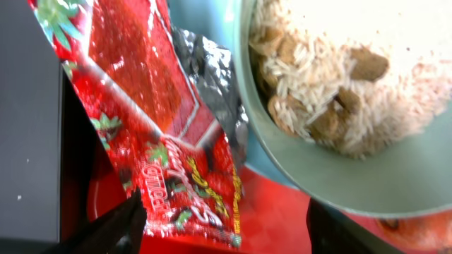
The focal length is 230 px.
Prompt: gripper has to go right for the small brown scrap located at <372, 64>? Yes or no?
Response: yes

Prompt: Along the viewing direction, how far away is the small brown scrap located at <372, 64>? Roughly is fine. Answer in a sentence.
Response: Its depth is about 0.09 meters.

